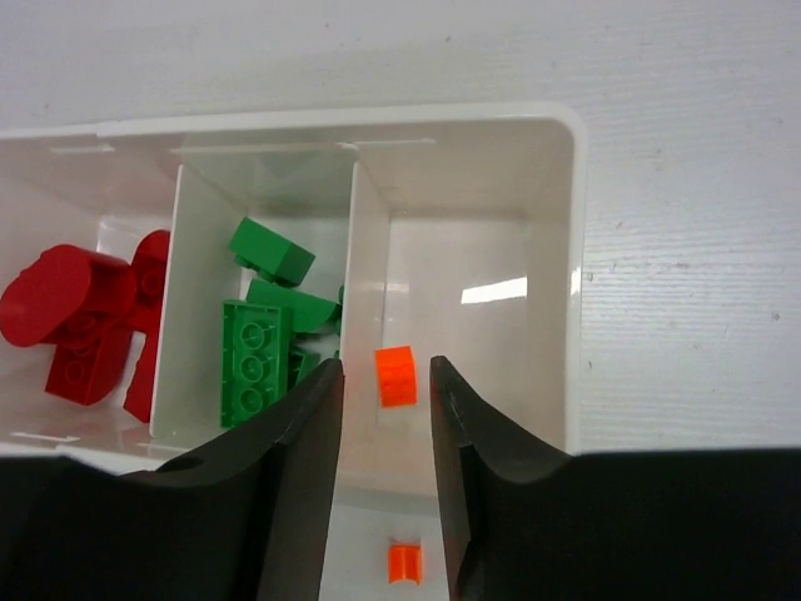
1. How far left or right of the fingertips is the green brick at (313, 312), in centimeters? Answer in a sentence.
To be in line with the green brick at (313, 312), the fingertips should slide 3.7cm to the left.
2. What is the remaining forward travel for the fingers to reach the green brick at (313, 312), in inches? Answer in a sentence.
Along the gripper's pointing direction, the green brick at (313, 312) lies ahead of the fingertips by 2.7in.
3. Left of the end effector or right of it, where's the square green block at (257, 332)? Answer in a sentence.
Horizontally, the square green block at (257, 332) is offset from the gripper to the left.
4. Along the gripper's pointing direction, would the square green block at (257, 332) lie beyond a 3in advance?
No.
